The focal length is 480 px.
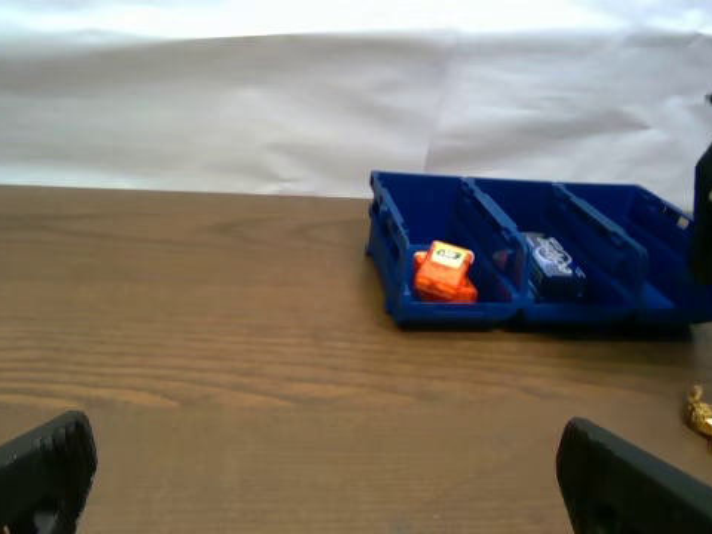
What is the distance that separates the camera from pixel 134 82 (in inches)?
20.67

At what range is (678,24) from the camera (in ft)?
1.902

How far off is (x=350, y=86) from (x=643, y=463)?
54.1 centimetres

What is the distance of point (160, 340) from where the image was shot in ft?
1.172

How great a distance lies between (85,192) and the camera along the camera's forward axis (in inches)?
22.06

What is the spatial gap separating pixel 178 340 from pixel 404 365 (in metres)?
0.174

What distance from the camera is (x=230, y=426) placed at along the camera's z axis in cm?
29.9

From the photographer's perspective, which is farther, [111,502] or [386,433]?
[386,433]

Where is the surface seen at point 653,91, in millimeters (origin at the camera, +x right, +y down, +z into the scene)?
(364, -216, 620)

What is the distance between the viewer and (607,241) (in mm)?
436

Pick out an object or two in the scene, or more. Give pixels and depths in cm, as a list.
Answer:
- wrapped candy [708,420]: 34.4 cm

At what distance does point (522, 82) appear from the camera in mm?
586

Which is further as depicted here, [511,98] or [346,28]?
[511,98]

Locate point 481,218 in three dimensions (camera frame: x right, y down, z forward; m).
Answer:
(0.114, -0.044, 0.452)

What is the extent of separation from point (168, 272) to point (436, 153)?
14.27 inches

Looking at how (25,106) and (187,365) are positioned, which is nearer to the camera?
(187,365)

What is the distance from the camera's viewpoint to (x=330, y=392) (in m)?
0.336

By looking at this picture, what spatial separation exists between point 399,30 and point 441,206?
20.2cm
